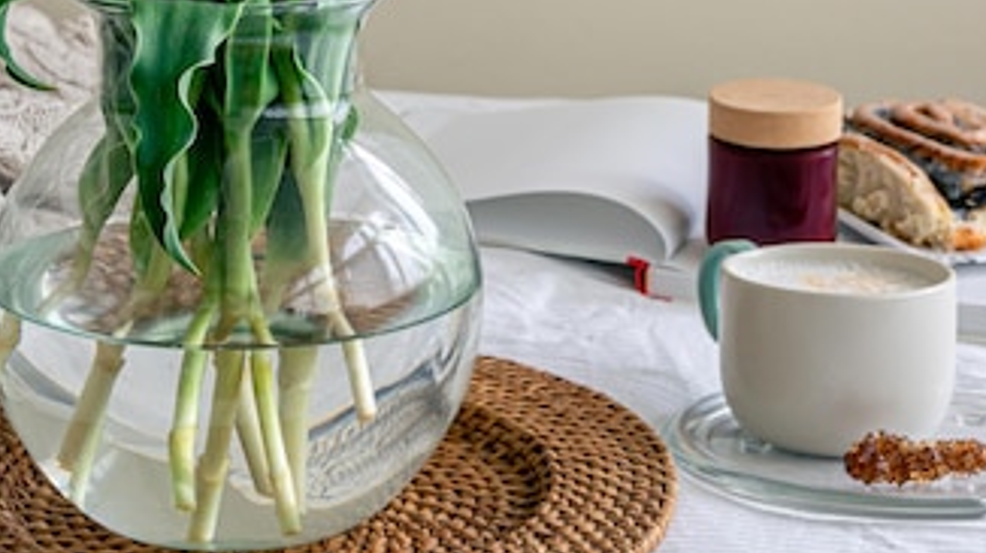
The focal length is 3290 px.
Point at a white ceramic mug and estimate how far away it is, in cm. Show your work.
Position in the image: (830, 339)
Endpoints: (706, 315), (954, 364)
Apparent span = √((954 − 706)² + (364 − 315)²) = 253 px
Actual span ≈ 10.7 cm
Distance = focal length × actual span / apparent span = 3290 × 10.7 / 253 = 139.1 cm
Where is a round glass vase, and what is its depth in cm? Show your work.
Position in the image: (237, 288)
Endpoints: (219, 548), (243, 10)
Apparent span = √((243 − 219)² + (548 − 10)²) = 539 px
Actual span ≈ 20.9 cm
Distance = focal length × actual span / apparent span = 3290 × 20.9 / 539 = 127.6 cm
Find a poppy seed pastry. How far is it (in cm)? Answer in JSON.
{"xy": [948, 176], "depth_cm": 177.2}
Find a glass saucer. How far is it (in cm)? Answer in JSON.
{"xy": [939, 500], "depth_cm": 135.5}
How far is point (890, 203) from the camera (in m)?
1.77
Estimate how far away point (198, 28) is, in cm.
123.2
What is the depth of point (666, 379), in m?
1.54
